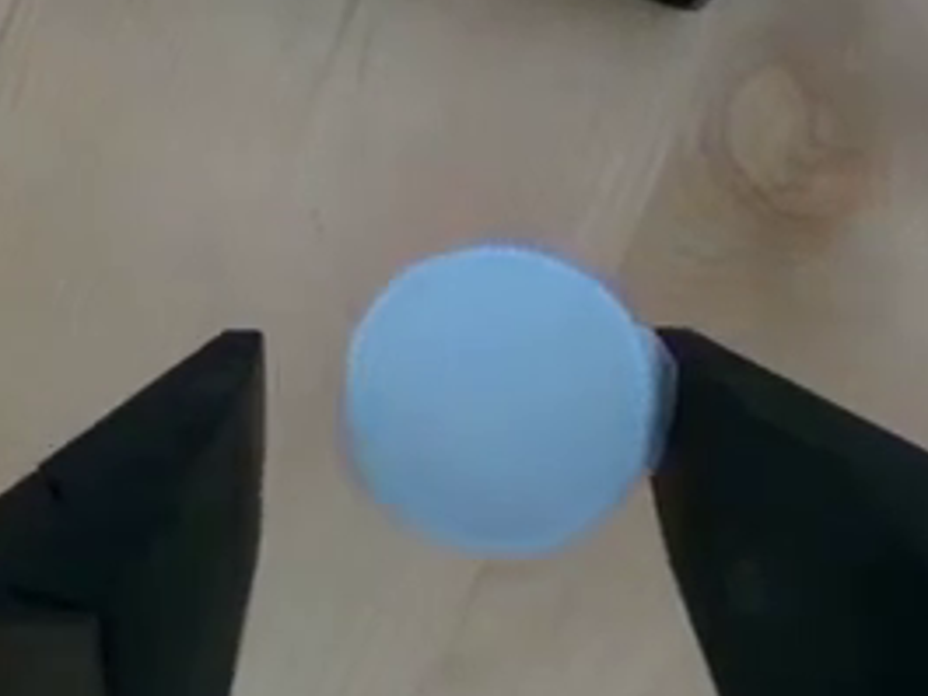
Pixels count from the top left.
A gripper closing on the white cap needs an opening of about 1.0 in.
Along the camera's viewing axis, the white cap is 3.7 in out.
